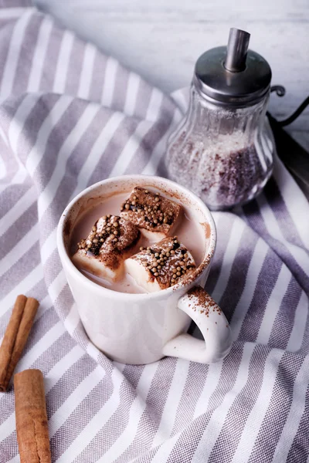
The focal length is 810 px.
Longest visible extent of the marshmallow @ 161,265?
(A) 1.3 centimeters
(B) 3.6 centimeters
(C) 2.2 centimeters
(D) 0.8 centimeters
B
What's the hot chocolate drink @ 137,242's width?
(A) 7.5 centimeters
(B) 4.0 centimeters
A
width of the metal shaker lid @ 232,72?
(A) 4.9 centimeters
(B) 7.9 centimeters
A
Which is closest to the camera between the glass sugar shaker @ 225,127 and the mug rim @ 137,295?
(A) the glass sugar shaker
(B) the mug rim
B
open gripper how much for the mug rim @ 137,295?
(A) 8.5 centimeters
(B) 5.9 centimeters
A
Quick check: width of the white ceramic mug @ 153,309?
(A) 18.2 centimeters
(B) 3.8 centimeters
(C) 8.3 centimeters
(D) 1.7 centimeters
C
